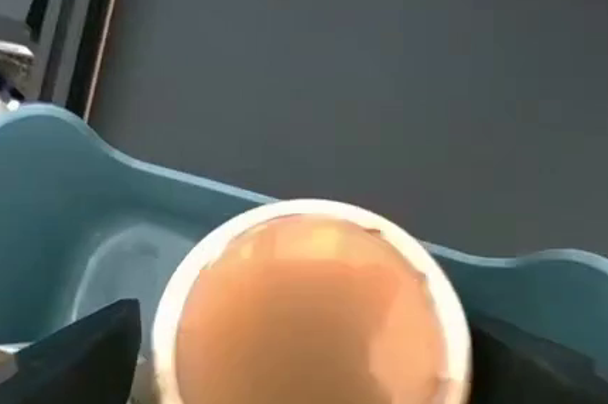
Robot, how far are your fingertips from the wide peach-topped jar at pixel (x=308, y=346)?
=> 1.6 cm.
